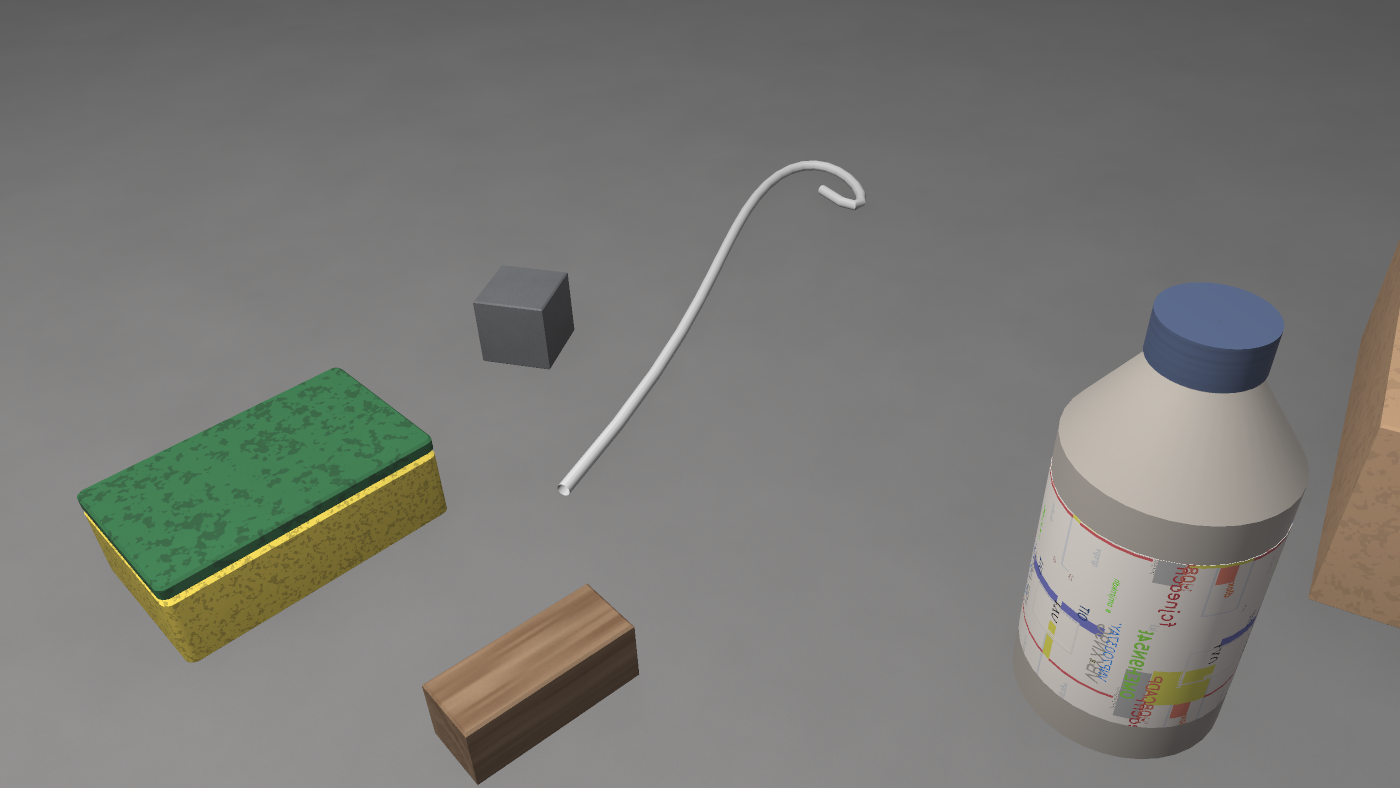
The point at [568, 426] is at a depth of 47.3 cm.
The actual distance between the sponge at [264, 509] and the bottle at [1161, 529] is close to 27.9 cm.
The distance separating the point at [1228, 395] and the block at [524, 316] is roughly 29.5 cm.
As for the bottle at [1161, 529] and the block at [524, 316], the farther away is the block.
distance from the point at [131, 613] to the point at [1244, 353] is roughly 36.1 cm
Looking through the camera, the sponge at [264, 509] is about 38.3 cm away.
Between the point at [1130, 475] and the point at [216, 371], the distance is 39.6 cm.
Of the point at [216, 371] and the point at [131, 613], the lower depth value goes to the point at [131, 613].
